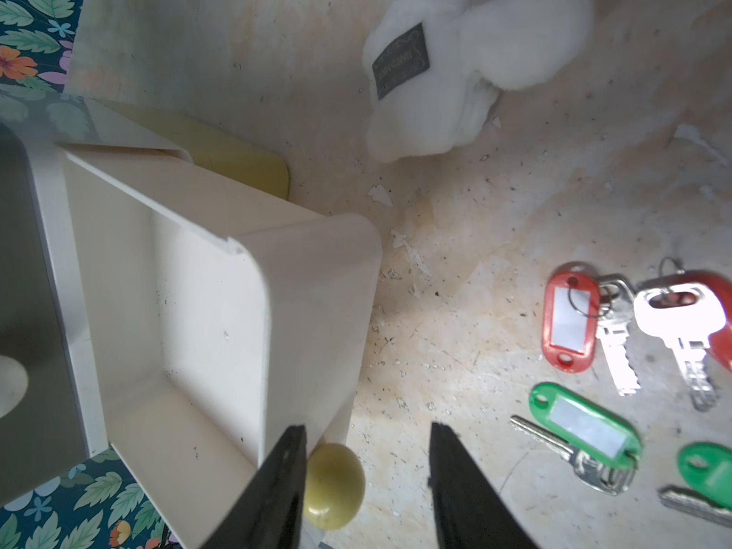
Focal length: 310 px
Query: Would sliding the white plush at (466,71) leftward in the image start closing the horizontal gap to the yellow knob at (333,485)?
Result: yes
Query: Which of the white plush at (466,71) or the yellow knob at (333,485) survives longer if the picture is cropped upward from its bottom?
Result: the white plush
Query: With y growing downward, would a filter keeping objects whose y is greater than the y of the white plush at (466,71) keep the yellow knob at (333,485)?
Result: yes
